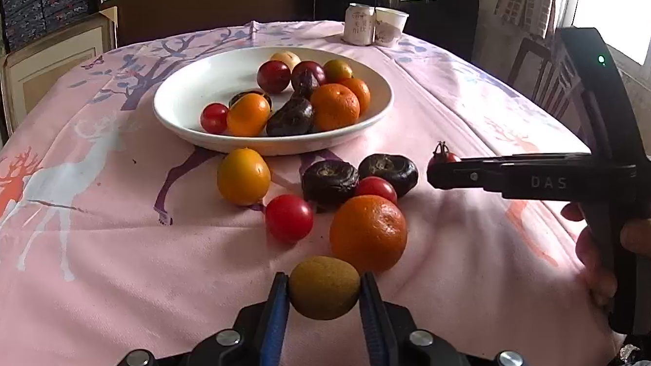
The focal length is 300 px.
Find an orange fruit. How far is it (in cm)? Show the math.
Location: (369, 227)
Endpoints: (336, 212), (402, 254)
Size in pixels = √((402 - 336)² + (254 - 212)²) = 78 px
Physical size ≈ 4.2 cm
Distance = focal length · physical size / size in pixels = 300 · 4.2 / 78 = 16.2 cm
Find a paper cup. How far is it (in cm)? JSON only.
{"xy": [391, 22], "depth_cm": 53.9}
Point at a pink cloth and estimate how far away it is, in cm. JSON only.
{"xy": [138, 257], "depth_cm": 16.5}
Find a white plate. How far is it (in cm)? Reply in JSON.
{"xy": [217, 77], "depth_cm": 34.4}
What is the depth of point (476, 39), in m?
1.406
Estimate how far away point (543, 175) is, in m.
0.124
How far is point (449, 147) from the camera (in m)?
0.292
